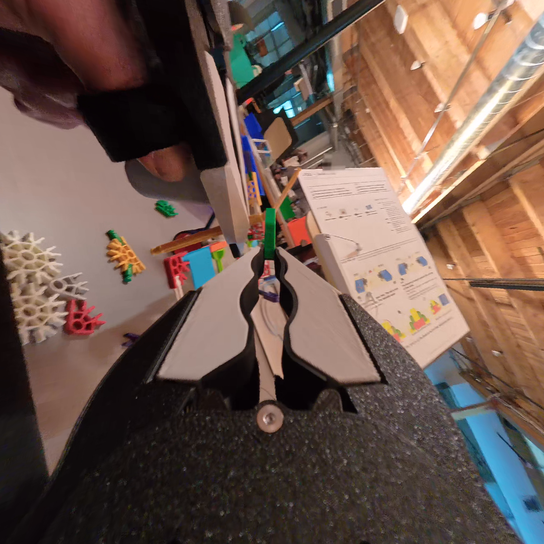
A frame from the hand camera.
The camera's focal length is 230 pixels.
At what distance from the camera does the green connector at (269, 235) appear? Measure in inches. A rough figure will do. I'd say 5 in.
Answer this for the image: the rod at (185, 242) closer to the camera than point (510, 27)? yes
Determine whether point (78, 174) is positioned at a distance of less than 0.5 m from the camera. yes
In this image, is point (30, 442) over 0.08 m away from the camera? yes
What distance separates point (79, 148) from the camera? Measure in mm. 226 mm, roughly.
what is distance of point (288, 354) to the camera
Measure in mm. It's 72 mm away.
